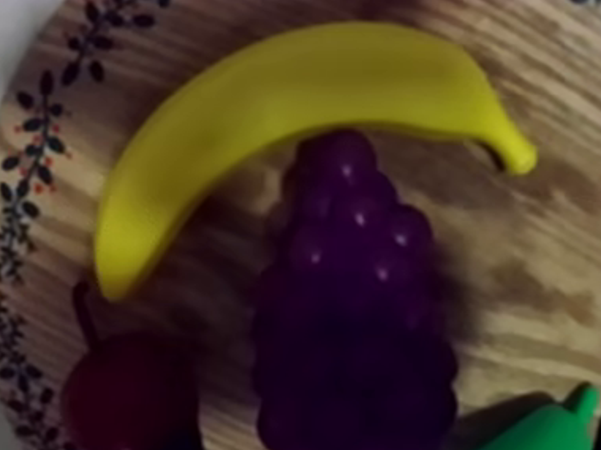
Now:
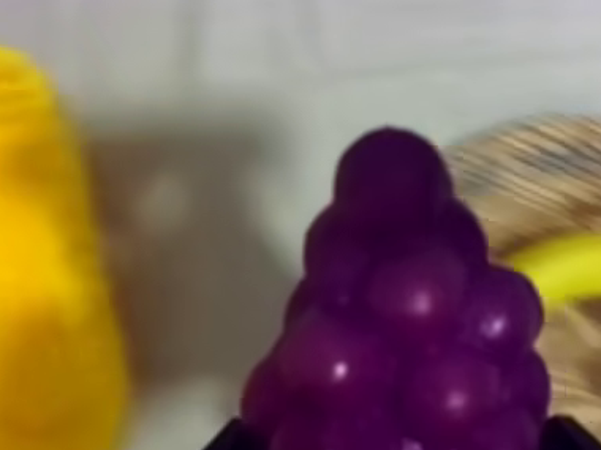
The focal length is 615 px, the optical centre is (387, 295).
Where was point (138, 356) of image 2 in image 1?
out of view
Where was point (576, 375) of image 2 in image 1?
hidden
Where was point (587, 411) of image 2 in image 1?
hidden
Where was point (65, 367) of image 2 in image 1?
out of view
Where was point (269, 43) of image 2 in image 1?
out of view
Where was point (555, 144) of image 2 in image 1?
out of view
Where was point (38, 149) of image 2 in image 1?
out of view
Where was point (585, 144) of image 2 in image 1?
out of view
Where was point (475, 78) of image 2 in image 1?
out of view
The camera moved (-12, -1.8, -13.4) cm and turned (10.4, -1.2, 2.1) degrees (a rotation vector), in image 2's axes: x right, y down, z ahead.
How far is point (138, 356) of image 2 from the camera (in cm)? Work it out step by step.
Same point in image 1: out of view, so can't triangulate
Estimated depth ≈ 33.7 cm
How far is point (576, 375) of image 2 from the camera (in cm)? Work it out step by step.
Same point in image 1: hidden, so can't triangulate
Estimated depth ≈ 35.6 cm
